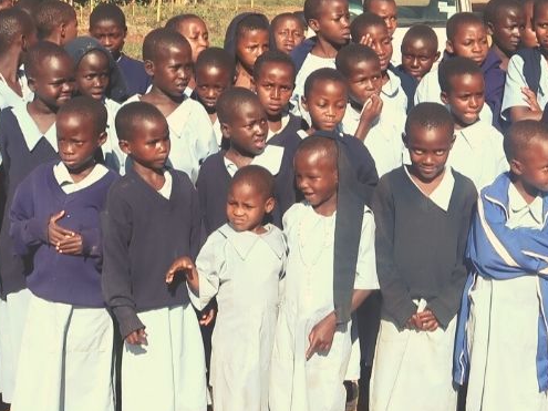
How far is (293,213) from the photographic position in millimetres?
3310

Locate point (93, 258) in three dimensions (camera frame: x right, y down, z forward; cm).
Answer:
(-62, 18, 334)

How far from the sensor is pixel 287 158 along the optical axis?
3.51 metres

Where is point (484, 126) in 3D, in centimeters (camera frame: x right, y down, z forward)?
(81, -30, 369)

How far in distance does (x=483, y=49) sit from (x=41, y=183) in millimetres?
2073

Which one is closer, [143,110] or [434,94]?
[143,110]

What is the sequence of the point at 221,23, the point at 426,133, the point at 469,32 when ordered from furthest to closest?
the point at 221,23 → the point at 469,32 → the point at 426,133

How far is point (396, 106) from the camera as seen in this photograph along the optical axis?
168 inches

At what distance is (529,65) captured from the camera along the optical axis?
14.7 feet

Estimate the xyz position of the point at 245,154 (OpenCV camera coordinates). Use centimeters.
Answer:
(-10, -18, 345)

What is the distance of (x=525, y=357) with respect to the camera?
3.27 metres

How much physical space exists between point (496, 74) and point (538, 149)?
5.48 ft

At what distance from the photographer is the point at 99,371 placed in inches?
135

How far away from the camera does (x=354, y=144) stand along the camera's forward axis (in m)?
3.59

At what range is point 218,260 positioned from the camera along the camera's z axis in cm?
334

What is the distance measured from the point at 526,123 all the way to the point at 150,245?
1.33 m

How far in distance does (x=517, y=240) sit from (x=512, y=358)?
0.41 m

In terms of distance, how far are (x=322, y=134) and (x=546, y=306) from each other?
96cm

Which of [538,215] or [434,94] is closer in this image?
[538,215]

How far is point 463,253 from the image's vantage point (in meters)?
3.29

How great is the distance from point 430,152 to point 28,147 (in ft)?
5.13

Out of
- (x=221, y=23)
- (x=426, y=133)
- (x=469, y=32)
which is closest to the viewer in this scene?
(x=426, y=133)
